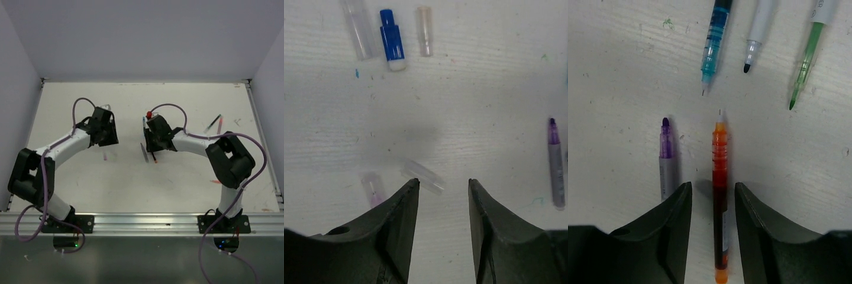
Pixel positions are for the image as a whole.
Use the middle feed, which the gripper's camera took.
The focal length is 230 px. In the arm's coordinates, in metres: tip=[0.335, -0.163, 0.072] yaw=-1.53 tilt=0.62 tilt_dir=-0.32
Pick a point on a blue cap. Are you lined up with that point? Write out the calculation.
Blue cap: pixel (391, 38)
Going straight down, the gripper lands at: (431, 154)
Error right in the image ≈ -0.028 m
Error up in the image ≈ 0.091 m
Image right, in the arm's axes = (cos(yaw), sin(yaw)) = (cos(-1.53), sin(-1.53)) = (0.041, -0.999)
Image up, in the arm's axes = (-sin(yaw), cos(yaw)) = (0.999, 0.041)
Move = error right × image right + error up × image up = -0.028 × (0.041, -0.999) + 0.091 × (0.999, 0.041) = (0.090, 0.032) m
New position = tip + move = (0.335, -0.163) + (0.090, 0.032) = (0.425, -0.131) m
Length of the move = √(0.090² + 0.032²) = 0.096 m
Lined up (within 0.02 m)? 0.096 ≥ 0.02, so no
